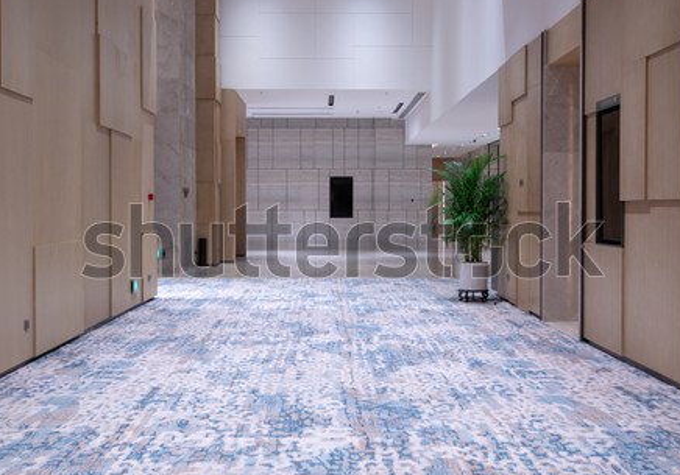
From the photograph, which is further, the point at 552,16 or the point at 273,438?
the point at 552,16

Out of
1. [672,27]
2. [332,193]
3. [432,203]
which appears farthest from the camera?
[332,193]

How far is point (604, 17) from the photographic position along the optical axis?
7429 mm

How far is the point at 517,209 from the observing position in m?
10.8

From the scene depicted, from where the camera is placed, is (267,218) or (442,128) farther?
(267,218)

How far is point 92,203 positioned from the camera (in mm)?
8562

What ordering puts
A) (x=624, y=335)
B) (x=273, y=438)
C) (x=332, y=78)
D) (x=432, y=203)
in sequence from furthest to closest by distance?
1. (x=332, y=78)
2. (x=432, y=203)
3. (x=624, y=335)
4. (x=273, y=438)

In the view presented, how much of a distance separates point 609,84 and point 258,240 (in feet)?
70.8

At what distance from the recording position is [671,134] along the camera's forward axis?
19.6 ft

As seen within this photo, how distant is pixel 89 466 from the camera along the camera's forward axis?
408cm

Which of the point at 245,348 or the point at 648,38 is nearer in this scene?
the point at 648,38

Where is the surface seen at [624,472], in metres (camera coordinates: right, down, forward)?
(1.34, 1.11, 3.97)

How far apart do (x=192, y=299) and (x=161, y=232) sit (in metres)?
3.69

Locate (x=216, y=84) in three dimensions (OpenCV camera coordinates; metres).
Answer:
(-2.52, -3.11, 17.28)

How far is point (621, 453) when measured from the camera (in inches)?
169

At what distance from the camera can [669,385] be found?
597 cm

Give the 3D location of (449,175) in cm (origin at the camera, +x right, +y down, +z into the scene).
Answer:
(151, -85, 1160)

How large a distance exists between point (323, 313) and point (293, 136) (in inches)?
709

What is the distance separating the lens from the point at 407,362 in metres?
6.92

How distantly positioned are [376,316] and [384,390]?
4000mm

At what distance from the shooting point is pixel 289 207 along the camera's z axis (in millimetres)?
27783

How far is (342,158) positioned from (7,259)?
71.9ft

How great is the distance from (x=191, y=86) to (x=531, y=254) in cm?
835
